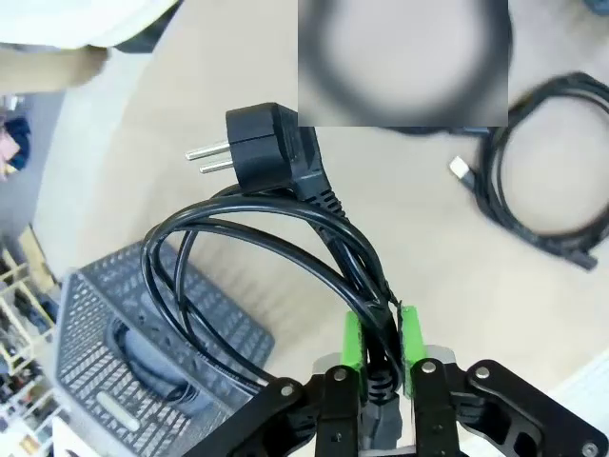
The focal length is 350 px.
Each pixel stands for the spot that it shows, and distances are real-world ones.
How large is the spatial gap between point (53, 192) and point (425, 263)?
2220 millimetres

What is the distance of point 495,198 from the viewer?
253mm

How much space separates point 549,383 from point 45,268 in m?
2.80

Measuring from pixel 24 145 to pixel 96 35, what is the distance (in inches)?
91.11

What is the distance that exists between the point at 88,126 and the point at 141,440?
157.5 cm

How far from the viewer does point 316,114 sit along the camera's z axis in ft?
0.94

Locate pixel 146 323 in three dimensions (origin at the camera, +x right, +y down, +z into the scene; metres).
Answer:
(-0.145, 0.081, 0.284)

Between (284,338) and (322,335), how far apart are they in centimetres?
4.6

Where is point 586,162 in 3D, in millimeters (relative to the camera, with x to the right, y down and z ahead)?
(247, -63, 229)

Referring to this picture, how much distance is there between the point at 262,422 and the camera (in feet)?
0.30

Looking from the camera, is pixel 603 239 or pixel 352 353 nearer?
pixel 352 353

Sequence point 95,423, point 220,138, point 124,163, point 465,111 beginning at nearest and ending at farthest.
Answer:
point 465,111, point 220,138, point 124,163, point 95,423

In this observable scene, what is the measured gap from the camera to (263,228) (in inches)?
13.45

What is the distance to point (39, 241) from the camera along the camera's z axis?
1.96 m

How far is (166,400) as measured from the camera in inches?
19.58

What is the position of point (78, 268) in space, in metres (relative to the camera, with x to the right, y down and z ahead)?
(-0.212, 0.032, 0.272)

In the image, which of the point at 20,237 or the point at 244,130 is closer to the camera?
the point at 244,130

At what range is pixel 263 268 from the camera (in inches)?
14.14

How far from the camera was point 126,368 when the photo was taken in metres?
0.50

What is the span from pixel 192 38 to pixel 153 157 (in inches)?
5.36

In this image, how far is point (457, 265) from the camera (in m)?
0.30

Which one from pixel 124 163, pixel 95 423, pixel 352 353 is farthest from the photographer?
pixel 95 423

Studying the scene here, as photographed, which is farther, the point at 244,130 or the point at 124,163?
the point at 124,163
